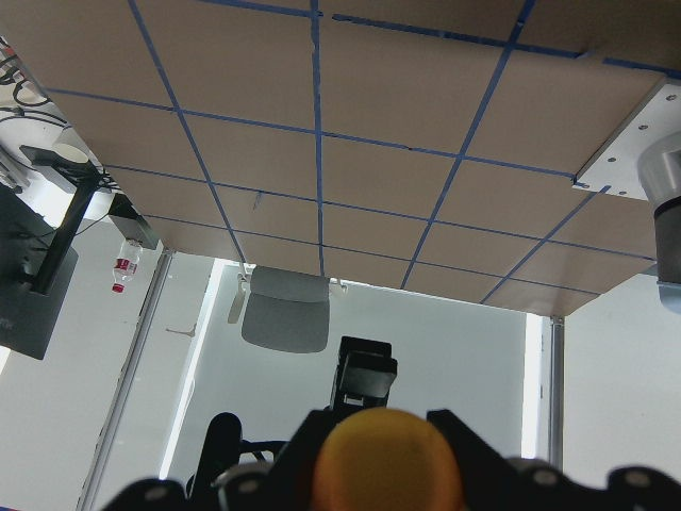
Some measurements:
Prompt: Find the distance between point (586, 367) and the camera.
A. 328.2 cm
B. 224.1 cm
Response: B. 224.1 cm

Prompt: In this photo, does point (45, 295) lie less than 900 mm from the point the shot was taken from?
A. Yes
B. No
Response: B. No

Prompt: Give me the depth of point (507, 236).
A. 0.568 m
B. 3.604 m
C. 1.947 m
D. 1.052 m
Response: D. 1.052 m

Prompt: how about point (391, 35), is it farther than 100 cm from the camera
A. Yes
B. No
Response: B. No

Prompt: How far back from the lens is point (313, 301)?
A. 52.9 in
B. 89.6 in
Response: B. 89.6 in

